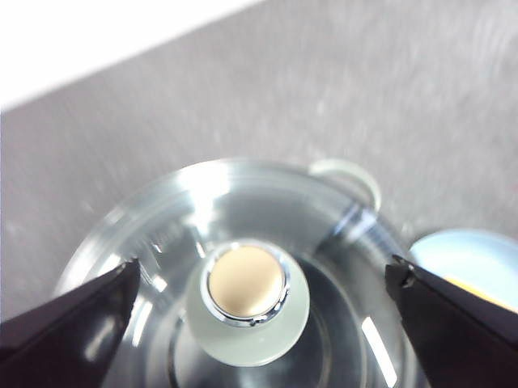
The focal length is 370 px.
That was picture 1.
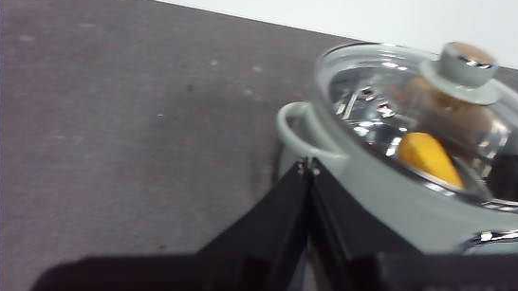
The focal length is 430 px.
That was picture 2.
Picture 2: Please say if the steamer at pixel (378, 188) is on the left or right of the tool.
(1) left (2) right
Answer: (2) right
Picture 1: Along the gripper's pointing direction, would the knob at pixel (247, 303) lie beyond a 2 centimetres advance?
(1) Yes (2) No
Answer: (1) Yes
